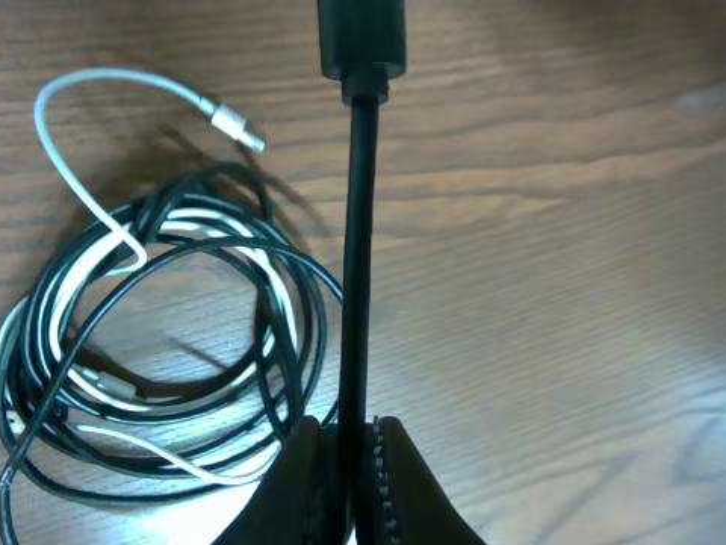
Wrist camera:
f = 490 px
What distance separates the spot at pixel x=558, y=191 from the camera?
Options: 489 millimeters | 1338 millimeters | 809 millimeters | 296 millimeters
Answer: 296 millimeters
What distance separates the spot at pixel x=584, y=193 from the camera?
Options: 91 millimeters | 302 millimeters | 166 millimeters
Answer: 302 millimeters
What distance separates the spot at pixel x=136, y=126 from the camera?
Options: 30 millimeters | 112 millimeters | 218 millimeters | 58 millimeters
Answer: 218 millimeters
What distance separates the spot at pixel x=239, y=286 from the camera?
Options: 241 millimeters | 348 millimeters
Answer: 241 millimeters
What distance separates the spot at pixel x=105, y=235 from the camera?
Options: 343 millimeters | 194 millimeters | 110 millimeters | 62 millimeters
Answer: 194 millimeters
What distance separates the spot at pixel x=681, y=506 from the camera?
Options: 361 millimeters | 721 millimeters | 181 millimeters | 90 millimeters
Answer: 361 millimeters
